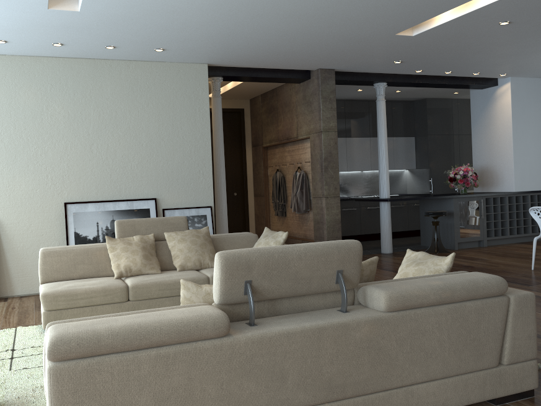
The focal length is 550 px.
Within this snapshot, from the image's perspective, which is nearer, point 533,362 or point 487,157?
point 533,362

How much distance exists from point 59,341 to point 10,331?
3271 mm

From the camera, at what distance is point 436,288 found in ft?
9.38

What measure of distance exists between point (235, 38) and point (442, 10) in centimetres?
233

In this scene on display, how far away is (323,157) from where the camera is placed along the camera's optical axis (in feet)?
27.7

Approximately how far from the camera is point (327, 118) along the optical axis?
8459 millimetres

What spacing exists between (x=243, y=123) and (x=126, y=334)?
9.05m

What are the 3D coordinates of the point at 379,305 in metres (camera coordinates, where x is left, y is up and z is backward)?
(-0.54, -0.51, -2.77)

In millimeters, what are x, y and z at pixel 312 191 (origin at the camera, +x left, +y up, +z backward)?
(-680, 184, -9051)

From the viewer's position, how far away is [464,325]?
9.57 ft

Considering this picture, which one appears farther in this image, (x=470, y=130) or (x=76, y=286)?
(x=470, y=130)

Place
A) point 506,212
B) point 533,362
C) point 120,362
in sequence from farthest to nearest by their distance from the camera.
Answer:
1. point 506,212
2. point 533,362
3. point 120,362

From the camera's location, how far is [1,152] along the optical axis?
6653mm

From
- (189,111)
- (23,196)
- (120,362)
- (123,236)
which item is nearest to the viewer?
(120,362)

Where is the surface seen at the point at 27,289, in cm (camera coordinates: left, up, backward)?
(304, -108, -680)

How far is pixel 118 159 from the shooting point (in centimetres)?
721

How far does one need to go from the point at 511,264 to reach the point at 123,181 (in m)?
5.46

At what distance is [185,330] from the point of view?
232cm

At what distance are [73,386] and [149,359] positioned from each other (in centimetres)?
31

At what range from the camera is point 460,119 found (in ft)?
40.6

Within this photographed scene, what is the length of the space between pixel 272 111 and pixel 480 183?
4260mm

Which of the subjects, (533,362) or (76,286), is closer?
(533,362)

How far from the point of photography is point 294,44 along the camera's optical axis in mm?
6864
